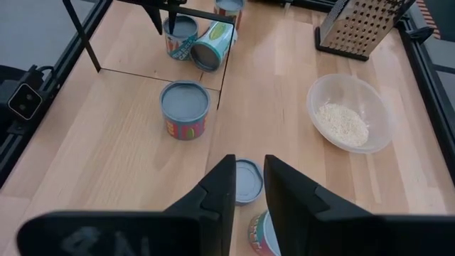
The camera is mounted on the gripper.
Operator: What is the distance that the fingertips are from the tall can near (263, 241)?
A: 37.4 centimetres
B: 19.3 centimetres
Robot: B
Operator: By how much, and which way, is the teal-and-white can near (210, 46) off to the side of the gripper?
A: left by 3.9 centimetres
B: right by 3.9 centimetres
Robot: A
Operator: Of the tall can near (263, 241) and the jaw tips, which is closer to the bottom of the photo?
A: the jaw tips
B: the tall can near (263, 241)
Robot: B
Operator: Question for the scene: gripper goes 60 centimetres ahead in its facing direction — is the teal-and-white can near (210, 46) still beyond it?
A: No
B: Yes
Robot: A
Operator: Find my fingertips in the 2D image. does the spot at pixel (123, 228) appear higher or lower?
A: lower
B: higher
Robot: A
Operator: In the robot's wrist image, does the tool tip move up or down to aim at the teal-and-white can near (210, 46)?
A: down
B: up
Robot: B
